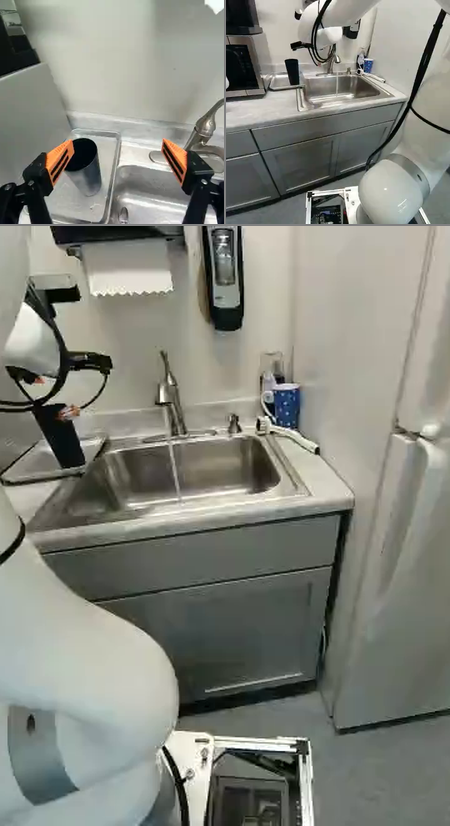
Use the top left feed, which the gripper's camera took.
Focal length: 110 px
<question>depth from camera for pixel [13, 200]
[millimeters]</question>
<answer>99 mm, roughly.</answer>
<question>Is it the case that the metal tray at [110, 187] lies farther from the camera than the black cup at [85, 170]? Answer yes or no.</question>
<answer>Yes</answer>
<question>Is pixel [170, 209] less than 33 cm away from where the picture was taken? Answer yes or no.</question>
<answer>No</answer>
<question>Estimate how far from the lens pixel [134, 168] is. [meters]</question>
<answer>Roughly 0.414 m from the viewpoint.</answer>
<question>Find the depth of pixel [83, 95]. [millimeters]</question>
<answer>477 mm from the camera.</answer>
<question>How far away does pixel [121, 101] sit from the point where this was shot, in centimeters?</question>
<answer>44.8 cm.</answer>
